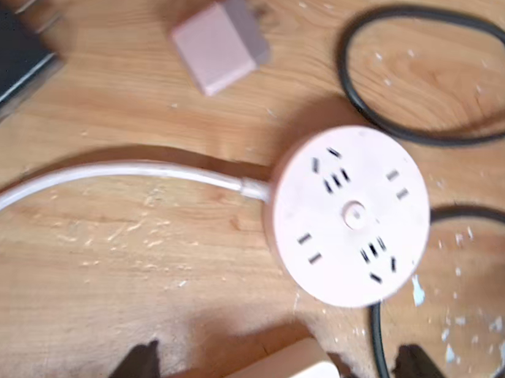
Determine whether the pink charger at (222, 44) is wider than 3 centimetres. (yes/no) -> yes
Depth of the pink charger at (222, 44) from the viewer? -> 22.8 centimetres or so.
